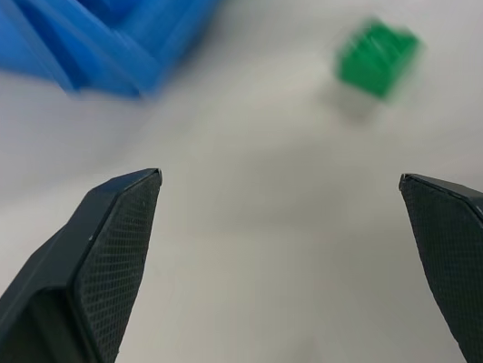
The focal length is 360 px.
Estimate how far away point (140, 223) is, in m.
0.086
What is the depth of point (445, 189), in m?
0.082
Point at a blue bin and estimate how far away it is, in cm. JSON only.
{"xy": [83, 23], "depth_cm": 17.0}
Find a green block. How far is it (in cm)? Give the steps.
Position in the image: (378, 57)
Endpoints: (353, 87), (396, 27)
Span in pixels = √((396 - 353)² + (87 - 27)²) = 74 px
Real span ≈ 3.9 cm
Depth = focal length · real span / span in pixels = 360 · 3.9 / 74 = 19.0 cm
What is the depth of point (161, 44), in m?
0.195
